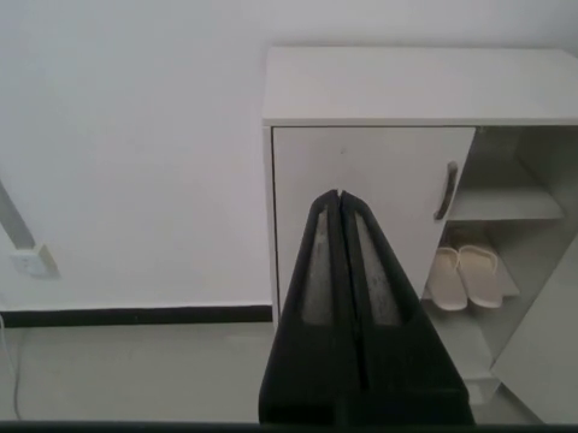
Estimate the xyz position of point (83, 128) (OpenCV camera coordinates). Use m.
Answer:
(-0.400, -0.173, 0.785)

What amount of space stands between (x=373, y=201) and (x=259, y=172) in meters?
0.35

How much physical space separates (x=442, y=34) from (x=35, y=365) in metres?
1.29

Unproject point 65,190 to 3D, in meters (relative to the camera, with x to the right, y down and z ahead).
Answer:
(-0.487, -0.056, 0.877)

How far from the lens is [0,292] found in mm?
1092

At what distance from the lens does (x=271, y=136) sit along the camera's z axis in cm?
46.1

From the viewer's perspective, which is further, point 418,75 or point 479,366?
point 479,366

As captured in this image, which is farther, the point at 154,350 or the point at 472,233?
the point at 154,350

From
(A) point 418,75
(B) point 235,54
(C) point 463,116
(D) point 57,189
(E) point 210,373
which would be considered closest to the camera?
(C) point 463,116

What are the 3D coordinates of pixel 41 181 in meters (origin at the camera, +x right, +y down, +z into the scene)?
(-0.528, -0.076, 0.861)

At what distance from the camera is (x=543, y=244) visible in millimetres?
736

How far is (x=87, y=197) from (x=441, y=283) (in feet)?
2.62

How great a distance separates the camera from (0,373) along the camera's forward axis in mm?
1087

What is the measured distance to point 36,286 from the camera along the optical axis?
1.08m

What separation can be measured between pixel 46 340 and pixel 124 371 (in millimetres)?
264

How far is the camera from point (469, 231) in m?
0.95

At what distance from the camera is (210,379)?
1.06 m

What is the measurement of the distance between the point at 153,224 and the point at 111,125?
0.843 feet

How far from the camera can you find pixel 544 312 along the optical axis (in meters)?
0.72

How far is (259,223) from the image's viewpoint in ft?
3.09

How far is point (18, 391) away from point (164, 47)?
3.193 ft

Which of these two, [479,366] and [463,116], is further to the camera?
[479,366]

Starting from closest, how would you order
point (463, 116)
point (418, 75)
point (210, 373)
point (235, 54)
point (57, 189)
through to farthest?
point (463, 116) < point (418, 75) < point (235, 54) < point (57, 189) < point (210, 373)
